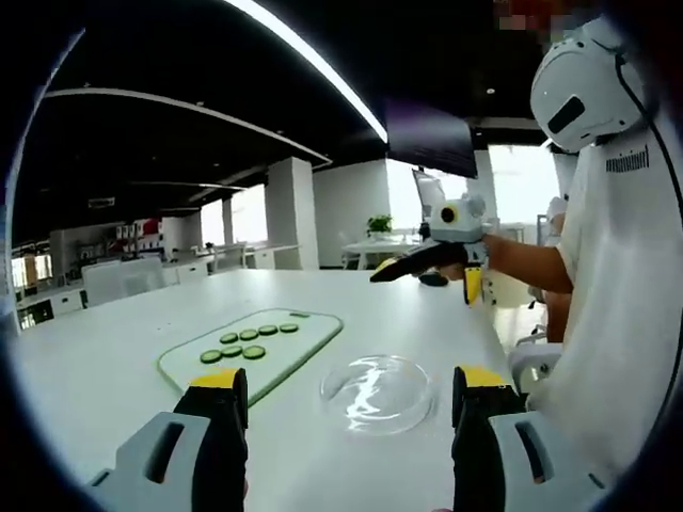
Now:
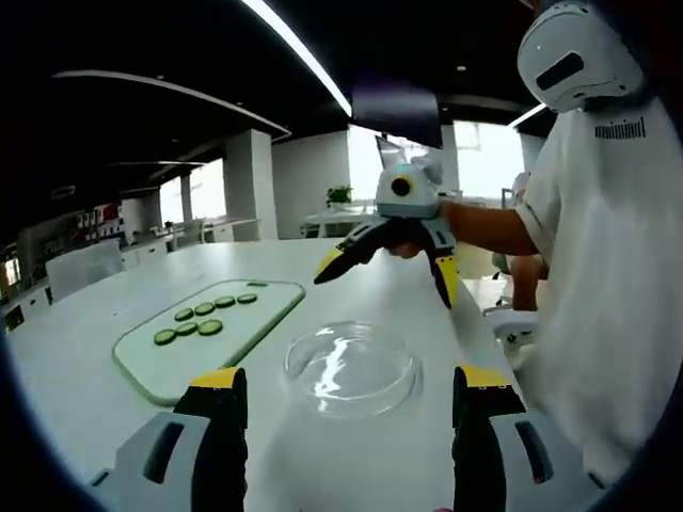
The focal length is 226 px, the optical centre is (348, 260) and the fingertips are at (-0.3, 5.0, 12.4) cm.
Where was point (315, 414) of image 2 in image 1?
[345, 431]
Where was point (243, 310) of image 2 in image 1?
[285, 339]
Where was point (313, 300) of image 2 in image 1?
[350, 332]
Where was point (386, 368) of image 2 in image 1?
[409, 394]
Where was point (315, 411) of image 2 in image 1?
[345, 429]
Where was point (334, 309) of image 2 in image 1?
[369, 342]
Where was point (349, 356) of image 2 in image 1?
[381, 384]
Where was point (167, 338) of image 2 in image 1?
[213, 358]
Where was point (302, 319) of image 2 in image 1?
[339, 351]
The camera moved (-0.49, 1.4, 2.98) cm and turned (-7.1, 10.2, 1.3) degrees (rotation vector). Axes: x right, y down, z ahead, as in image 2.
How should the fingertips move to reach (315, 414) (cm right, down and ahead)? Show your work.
In image 1: (345, 431)
Lens distortion: too large to triangulate
Depth by eye ≈ 13.0 cm
Right of the camera ≈ -2.3 cm
Down from the camera ≈ 10.8 cm
From the fingertips = (right, down, depth) - fingertips = (-2.3, 10.8, 13.0) - (-0.3, 5.0, 12.4) = (-2.0, 5.8, 0.6) cm
If I closed now, would that point be between the fingertips? no
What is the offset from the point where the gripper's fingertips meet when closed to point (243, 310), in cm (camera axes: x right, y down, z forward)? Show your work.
In image 1: (285, 339)
Lens distortion: small
Corrected for the turn = (285, 339) rotated by (7.1, -10.2, -1.3) degrees = (244, 315)
Shift in y = 315 - 310 = 5 px, too small to triangulate
Depth by eye ≈ 28.0 cm
Right of the camera ≈ -14.3 cm
Down from the camera ≈ 7.0 cm
From the fingertips = (right, down, depth) - fingertips = (-14.3, 7.0, 28.0) - (-0.3, 5.0, 12.4) = (-14.0, 2.0, 15.6) cm
If I closed now, would that point be between the fingertips? no
